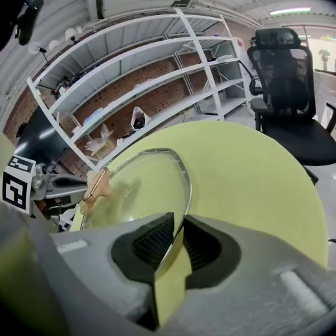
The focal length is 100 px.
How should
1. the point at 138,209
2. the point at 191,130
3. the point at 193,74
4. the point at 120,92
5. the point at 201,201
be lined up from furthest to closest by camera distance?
the point at 193,74, the point at 120,92, the point at 191,130, the point at 138,209, the point at 201,201

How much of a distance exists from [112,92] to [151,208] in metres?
1.88

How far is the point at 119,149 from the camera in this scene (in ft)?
3.71

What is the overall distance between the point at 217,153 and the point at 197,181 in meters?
0.06

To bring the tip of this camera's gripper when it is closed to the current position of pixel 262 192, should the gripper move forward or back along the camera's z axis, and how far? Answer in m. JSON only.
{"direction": "back", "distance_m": 0.023}

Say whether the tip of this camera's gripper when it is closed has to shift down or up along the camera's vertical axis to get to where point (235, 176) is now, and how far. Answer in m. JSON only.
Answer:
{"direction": "up", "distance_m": 0.037}

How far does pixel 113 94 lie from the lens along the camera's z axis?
1.26 metres

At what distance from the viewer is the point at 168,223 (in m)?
0.09

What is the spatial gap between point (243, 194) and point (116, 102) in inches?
48.18

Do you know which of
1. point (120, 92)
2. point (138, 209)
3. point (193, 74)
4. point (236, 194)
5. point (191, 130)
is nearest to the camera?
point (236, 194)

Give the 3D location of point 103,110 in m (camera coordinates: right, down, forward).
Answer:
(-0.683, -0.578, 0.855)

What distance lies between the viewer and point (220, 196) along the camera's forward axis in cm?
11.3

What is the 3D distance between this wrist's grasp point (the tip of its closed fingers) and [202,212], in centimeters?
3.9

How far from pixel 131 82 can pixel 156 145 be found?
1732 millimetres

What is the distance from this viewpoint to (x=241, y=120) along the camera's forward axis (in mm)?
1410

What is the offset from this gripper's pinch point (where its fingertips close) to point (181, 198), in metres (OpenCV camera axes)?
(0.016, -0.006, 0.028)

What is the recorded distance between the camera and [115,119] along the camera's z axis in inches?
57.26

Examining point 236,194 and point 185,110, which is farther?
point 185,110

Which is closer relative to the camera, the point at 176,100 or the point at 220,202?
the point at 220,202

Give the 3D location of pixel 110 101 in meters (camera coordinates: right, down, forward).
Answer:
(-0.934, -1.054, 1.306)

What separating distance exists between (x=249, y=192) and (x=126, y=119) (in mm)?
1862

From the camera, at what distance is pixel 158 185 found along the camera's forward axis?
169mm

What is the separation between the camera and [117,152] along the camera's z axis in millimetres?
1128

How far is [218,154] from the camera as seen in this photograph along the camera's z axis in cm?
15.9

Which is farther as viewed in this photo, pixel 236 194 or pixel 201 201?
pixel 201 201

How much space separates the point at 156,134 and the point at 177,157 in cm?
21.7

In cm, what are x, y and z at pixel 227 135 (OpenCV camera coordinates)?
(12.2, -6.7, 17.8)
